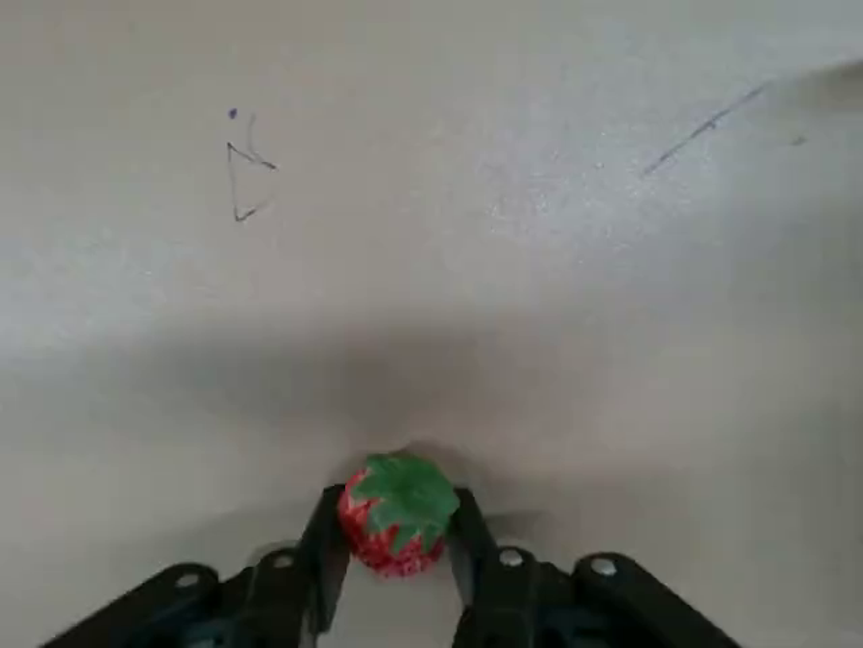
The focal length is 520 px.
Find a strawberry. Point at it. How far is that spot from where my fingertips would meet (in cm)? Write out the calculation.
Where the fingertips would meet: pixel (404, 509), depth ≈ 15.6 cm
Strawberry: pixel (399, 502), depth ≈ 12.9 cm
Ahead = object depth - fingertip depth = 12.9 - 15.6 = -2.7 cm
Right of the fingertips ≈ 0.0 cm
Down from the fingertips ≈ -1.1 cm
Total distance = √(ahead² + right² + down²) = √((-2.7)² + 0.0² + (-1.1)²) = 2.9 cm
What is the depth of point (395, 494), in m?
0.131
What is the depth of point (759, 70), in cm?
13.8
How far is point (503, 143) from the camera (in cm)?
14.3
